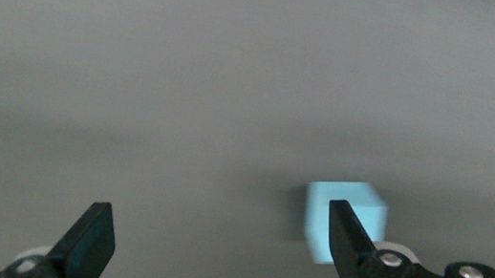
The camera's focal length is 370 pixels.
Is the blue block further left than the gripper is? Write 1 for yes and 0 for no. 0
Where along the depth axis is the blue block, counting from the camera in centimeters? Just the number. 33.7
